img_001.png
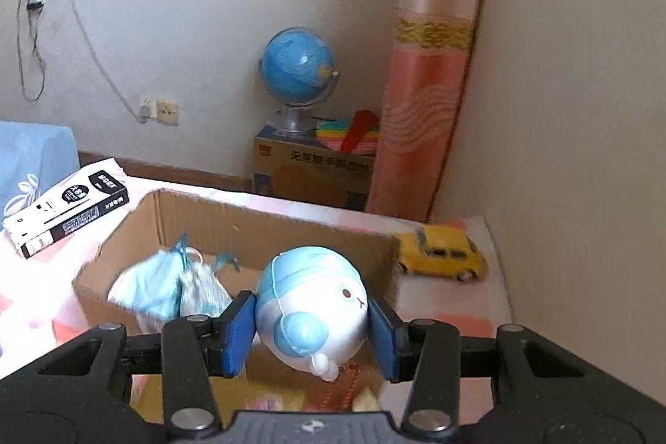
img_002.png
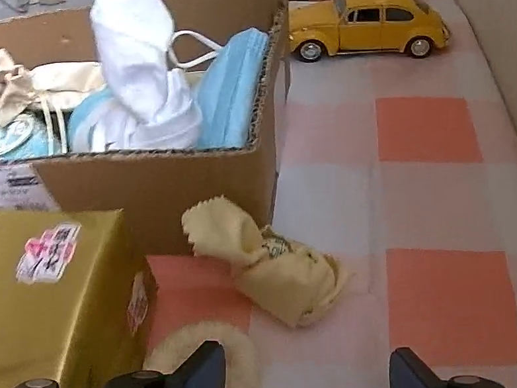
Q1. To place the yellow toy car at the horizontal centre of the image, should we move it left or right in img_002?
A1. left

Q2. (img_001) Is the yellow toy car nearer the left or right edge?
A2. right

